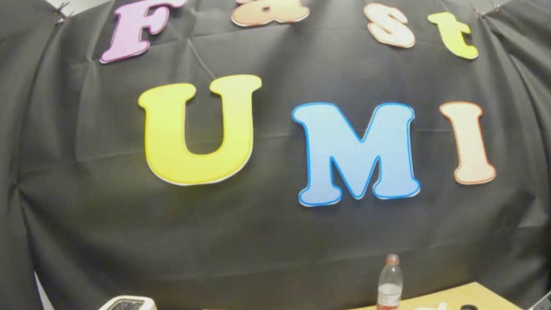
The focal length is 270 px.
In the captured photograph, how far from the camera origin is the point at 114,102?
0.683 metres

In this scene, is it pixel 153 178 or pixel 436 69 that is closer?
pixel 153 178

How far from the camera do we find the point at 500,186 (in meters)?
0.665

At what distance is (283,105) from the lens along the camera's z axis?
28.02 inches

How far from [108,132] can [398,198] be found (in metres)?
0.846

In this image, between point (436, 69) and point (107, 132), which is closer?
point (107, 132)

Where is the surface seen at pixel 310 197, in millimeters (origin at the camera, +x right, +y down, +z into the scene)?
(90, 122, 671)

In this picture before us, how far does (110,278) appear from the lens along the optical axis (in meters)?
0.627

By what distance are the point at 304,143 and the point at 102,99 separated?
0.629 meters

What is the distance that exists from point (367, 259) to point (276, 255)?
0.256 meters

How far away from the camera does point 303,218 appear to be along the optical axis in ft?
2.168

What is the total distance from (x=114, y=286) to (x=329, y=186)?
0.745 meters

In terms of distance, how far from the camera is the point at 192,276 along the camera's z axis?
0.637 m

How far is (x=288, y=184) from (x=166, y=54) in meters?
0.593

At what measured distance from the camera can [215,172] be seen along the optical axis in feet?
2.160

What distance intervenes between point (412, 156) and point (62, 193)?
3.500ft

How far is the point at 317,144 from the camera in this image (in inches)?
27.08

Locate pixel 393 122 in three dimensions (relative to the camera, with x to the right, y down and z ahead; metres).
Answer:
(0.332, -0.118, 0.703)

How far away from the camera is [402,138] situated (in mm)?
695

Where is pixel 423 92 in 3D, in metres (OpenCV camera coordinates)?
(0.461, -0.248, 0.737)
